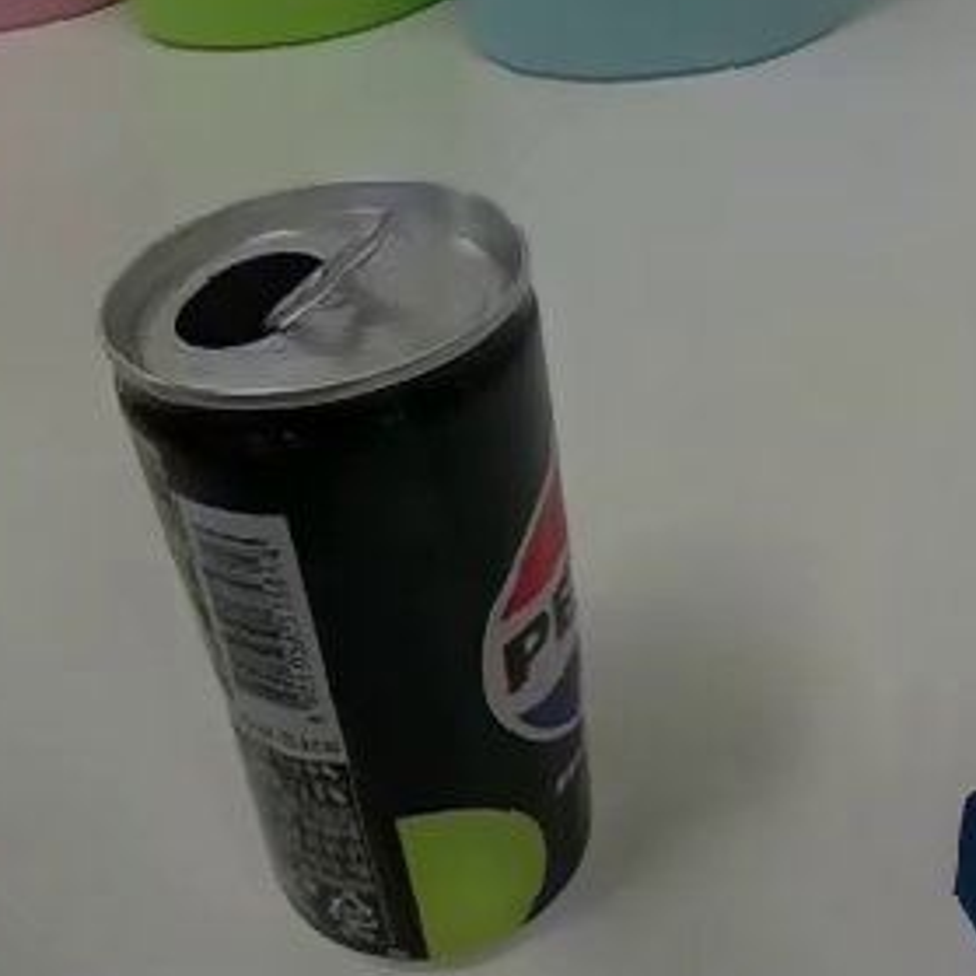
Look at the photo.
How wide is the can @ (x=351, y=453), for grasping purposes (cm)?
4.7
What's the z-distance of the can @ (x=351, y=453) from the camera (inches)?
5.8
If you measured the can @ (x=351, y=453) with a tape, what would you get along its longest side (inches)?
4.4
